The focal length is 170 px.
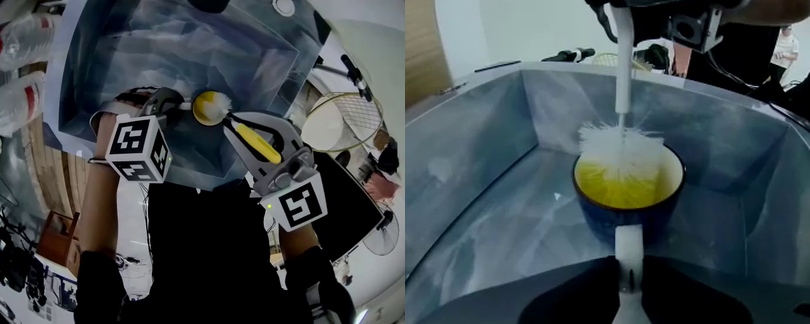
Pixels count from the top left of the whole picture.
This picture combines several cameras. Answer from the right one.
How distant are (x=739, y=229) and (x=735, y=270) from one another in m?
0.056

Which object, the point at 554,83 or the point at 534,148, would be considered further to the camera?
the point at 534,148

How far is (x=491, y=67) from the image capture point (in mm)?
262

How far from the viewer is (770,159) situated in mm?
158

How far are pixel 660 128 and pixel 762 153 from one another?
131 millimetres

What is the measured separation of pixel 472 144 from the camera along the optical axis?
19.3 cm

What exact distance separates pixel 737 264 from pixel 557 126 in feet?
1.003

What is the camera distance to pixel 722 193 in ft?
0.726

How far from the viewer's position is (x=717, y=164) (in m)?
0.201

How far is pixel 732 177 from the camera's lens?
20.1 cm

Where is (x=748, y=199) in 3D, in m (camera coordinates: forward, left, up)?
(0.190, -0.190, -0.050)

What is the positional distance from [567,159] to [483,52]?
48.7cm

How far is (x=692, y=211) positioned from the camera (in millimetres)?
202

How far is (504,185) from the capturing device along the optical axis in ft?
0.770

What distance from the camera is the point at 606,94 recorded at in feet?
0.682

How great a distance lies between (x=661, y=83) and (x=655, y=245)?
0.179 metres

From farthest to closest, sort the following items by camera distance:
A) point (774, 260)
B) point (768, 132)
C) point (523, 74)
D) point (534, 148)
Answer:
point (534, 148), point (523, 74), point (768, 132), point (774, 260)

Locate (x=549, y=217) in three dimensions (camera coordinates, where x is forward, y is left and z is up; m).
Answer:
(0.198, 0.069, -0.065)

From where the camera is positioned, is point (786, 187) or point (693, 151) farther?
point (693, 151)

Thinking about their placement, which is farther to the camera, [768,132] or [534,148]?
[534,148]

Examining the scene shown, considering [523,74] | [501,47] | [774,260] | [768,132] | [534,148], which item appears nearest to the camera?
[774,260]

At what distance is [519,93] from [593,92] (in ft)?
0.384

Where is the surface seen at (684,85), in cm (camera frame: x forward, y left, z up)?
(18.0, -8.6, 8.9)
